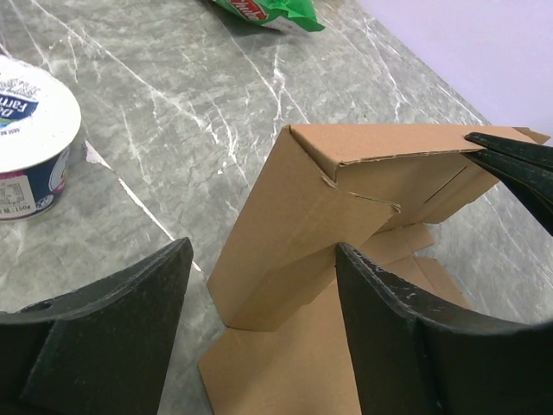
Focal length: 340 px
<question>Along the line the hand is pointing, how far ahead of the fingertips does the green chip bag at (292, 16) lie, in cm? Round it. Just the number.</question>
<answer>35</answer>
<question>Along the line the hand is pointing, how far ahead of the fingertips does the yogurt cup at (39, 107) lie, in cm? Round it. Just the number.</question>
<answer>6</answer>
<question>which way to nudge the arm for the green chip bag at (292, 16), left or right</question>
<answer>right</answer>
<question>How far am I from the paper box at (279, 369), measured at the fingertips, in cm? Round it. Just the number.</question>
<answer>10</answer>
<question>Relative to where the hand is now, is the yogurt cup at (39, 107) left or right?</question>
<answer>left</answer>
